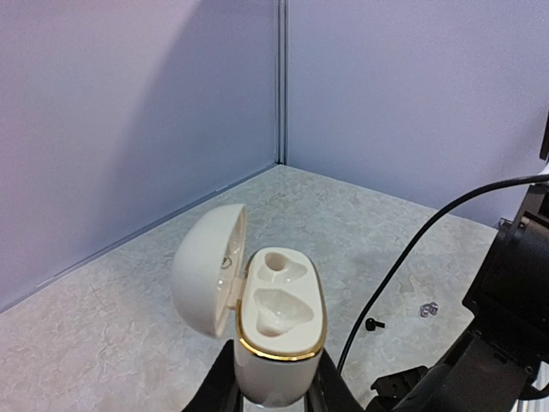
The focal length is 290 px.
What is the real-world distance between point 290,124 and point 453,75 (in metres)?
0.538

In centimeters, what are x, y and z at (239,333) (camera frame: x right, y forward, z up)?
(-0.8, 6.3, -3.1)

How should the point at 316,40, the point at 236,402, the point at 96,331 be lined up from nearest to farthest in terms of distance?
the point at 236,402
the point at 96,331
the point at 316,40

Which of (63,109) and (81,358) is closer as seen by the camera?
(81,358)

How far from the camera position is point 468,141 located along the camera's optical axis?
62.5cm

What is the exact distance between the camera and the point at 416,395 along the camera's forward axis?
115 millimetres

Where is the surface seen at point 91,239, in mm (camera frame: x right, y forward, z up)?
(-380, 532, -78)

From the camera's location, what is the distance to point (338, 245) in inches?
22.18

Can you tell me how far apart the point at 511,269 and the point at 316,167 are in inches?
33.78

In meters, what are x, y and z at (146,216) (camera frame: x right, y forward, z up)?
(-0.293, 0.639, -0.035)

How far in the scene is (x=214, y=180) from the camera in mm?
792

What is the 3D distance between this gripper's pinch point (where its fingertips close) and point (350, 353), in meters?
0.316

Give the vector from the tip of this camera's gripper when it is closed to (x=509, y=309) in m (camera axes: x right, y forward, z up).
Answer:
(0.128, 0.021, -0.005)

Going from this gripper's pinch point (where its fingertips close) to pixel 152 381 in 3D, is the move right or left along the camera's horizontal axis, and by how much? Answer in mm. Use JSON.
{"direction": "left", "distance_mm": 154}

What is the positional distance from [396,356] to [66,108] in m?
0.665

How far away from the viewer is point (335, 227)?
24.41 inches

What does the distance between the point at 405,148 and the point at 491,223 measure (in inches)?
13.09

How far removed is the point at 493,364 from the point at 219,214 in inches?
5.74

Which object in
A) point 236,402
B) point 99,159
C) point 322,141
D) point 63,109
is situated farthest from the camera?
point 322,141

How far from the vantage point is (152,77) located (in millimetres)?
544

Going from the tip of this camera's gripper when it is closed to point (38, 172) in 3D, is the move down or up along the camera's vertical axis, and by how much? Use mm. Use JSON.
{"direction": "up", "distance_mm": 104}

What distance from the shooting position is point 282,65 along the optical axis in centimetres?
86.2

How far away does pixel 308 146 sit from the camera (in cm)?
94.5

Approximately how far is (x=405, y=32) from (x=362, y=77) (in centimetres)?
18.1

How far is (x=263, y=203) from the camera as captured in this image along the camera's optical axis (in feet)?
2.353

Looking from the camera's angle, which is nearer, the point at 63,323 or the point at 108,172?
the point at 63,323

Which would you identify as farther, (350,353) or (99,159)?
(99,159)
